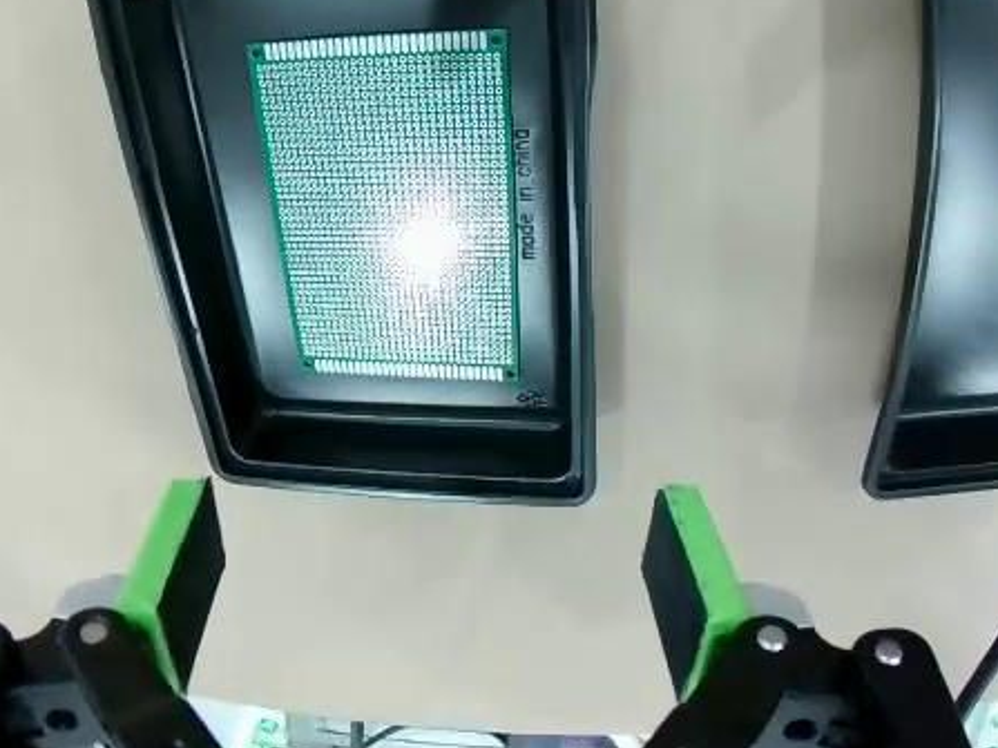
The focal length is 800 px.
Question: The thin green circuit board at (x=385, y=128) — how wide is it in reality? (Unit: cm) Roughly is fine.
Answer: Maybe 8 cm.

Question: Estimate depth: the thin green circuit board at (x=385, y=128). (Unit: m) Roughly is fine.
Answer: About 0.24 m from the camera.

